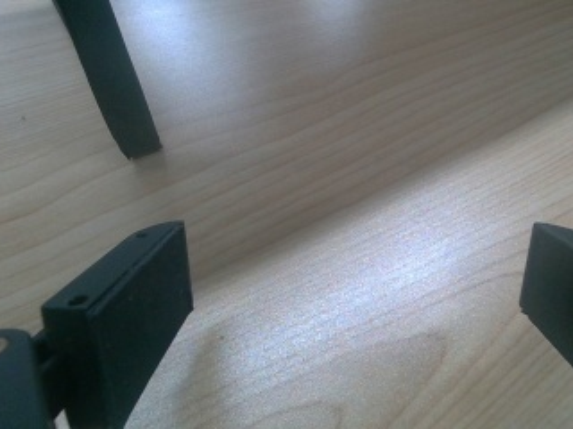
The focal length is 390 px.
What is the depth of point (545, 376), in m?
0.110
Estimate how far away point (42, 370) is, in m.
0.056
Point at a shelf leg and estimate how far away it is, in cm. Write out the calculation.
Position in the image: (111, 75)
Endpoints: (88, 83), (130, 64)
Apparent size = √((130 - 88)² + (83 - 64)²) = 46 px
True size ≈ 1.4 cm
Depth = focal length × true size / apparent size = 390 × 1.4 / 46 = 11.9 cm
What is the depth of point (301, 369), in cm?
10.9
